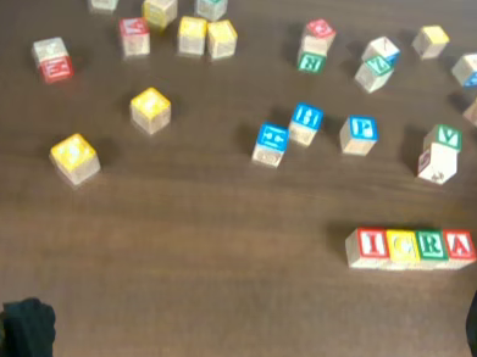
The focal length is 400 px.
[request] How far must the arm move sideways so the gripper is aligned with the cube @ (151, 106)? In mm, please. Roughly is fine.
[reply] 100 millimeters to the left.
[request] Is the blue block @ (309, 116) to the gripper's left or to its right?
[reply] Right.
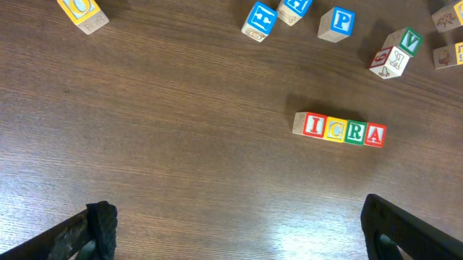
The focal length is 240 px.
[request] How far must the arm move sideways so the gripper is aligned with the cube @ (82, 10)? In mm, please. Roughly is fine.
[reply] 154 millimeters to the left.
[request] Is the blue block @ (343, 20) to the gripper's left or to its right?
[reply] Right.
